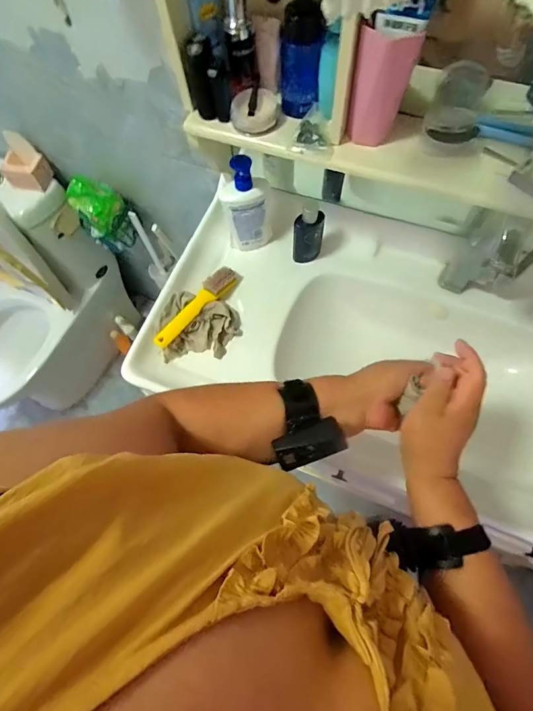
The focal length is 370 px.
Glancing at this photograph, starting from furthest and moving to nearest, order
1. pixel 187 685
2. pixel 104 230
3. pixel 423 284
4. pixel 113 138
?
pixel 104 230 > pixel 113 138 > pixel 423 284 > pixel 187 685

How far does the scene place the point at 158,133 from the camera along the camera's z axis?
78.6 cm

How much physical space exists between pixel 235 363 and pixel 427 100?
0.506 meters

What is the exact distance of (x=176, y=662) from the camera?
15.2 cm

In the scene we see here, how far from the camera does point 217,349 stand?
69.3cm

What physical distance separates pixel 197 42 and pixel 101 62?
29.4 cm

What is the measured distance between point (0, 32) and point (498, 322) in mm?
1078

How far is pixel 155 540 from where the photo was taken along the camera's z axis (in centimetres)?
18.7

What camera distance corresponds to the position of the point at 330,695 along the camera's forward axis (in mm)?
186

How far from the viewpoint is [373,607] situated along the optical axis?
9.75 inches

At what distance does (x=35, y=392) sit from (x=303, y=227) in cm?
113.4

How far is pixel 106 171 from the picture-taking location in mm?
943

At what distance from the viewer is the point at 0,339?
1.410 metres

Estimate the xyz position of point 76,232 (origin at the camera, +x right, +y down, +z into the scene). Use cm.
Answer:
(-55.9, -36.3, 110.3)

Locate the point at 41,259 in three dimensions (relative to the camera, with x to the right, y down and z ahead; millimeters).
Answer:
(-672, -288, 1117)

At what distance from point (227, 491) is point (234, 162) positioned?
1.795 feet

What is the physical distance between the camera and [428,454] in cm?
37.7

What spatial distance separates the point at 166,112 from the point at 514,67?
26.81 inches

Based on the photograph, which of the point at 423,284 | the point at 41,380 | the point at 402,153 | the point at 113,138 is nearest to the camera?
the point at 402,153

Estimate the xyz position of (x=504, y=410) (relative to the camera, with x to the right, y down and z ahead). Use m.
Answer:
(0.458, 0.104, 0.713)

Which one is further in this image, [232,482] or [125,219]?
[125,219]

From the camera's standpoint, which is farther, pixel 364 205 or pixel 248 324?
pixel 364 205
